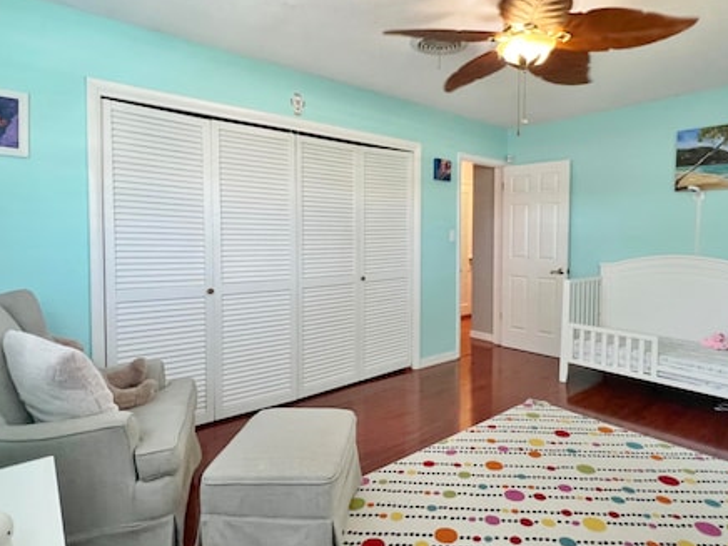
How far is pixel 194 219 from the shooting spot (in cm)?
281

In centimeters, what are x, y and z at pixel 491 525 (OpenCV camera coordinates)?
(54, 105, 184)

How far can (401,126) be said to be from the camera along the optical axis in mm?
3789

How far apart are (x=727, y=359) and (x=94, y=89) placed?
4.18 m

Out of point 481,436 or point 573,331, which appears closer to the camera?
point 481,436

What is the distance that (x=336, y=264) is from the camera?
348 cm

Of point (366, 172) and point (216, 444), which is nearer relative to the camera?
point (216, 444)

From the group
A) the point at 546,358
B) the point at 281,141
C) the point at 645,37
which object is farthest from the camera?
the point at 546,358

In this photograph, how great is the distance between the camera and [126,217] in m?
2.58

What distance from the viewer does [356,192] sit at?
11.6 feet

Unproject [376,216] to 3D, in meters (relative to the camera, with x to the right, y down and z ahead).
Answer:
(0.12, -0.46, 3.71)

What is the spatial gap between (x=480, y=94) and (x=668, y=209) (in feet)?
6.17

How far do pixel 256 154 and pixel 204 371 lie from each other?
4.66 ft

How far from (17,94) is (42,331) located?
1.13 metres

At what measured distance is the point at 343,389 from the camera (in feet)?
11.7

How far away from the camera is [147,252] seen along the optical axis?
266 cm

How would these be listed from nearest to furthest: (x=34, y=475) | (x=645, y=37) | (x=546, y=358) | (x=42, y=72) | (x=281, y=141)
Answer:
(x=34, y=475) < (x=645, y=37) < (x=42, y=72) < (x=281, y=141) < (x=546, y=358)

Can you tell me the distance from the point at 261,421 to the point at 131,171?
61.6 inches

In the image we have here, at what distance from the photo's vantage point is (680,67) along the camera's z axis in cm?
289

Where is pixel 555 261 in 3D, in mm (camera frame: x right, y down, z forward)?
(1969, -119, 4467)

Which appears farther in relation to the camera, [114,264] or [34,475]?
[114,264]

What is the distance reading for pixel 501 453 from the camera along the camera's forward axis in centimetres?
245

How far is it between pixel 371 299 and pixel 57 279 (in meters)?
2.08
